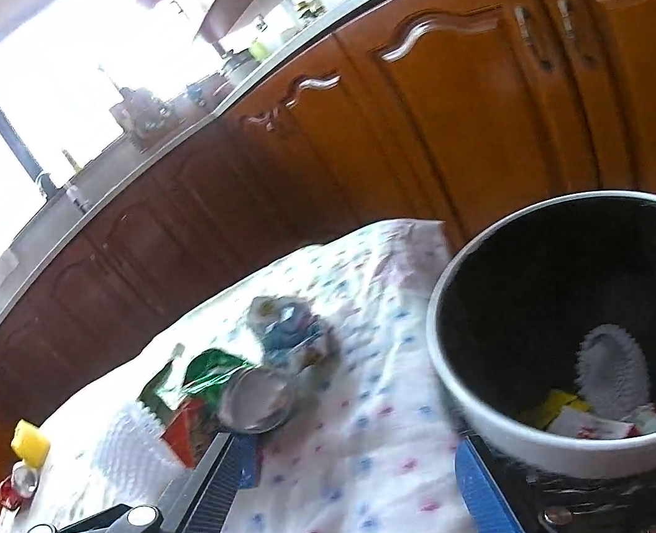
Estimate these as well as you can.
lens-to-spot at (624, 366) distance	8.9 inches
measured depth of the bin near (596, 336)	9.8 inches
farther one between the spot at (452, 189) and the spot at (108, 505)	the spot at (452, 189)
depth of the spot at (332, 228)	57.5 inches
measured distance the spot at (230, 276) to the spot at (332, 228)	19.4 inches
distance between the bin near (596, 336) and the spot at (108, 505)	18.7 inches
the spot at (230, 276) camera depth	63.4 inches
